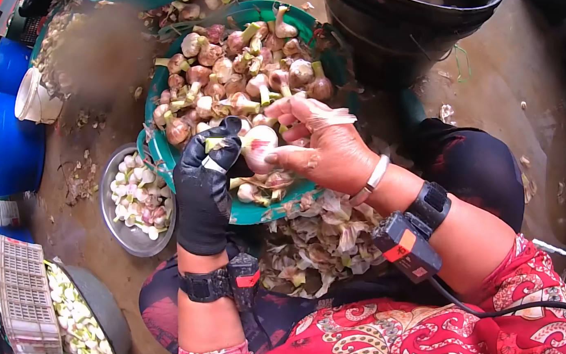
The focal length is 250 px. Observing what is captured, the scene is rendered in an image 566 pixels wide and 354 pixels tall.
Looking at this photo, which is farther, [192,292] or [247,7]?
[247,7]

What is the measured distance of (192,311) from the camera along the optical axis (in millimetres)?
253

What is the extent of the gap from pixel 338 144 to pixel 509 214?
219 millimetres

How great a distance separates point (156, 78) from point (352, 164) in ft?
1.997

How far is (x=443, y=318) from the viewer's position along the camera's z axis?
6.62 inches

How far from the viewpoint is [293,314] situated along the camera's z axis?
1.259 feet

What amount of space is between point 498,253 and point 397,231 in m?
0.120

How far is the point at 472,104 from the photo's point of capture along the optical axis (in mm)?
579

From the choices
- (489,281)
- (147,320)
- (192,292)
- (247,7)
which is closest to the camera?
(489,281)

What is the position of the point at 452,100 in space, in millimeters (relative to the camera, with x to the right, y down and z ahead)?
(491, -221, 587)

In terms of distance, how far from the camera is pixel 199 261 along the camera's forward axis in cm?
26.0

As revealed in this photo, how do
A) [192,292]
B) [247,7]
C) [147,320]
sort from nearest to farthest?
[192,292], [147,320], [247,7]

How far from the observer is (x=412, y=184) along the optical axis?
212 millimetres

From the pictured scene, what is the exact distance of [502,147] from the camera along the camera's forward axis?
0.718 ft

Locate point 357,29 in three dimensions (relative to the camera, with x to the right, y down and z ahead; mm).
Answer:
(126, -261, 373)

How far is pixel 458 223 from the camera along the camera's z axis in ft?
0.619

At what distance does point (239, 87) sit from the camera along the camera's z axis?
594 mm

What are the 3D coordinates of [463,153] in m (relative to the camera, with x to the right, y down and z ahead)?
(0.213, -0.025, 0.242)

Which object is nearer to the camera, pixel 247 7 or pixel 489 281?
pixel 489 281

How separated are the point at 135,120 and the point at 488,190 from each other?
39.75 inches

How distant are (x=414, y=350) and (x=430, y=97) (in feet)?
2.161

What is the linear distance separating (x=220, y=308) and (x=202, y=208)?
4.98 inches

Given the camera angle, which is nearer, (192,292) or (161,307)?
(192,292)
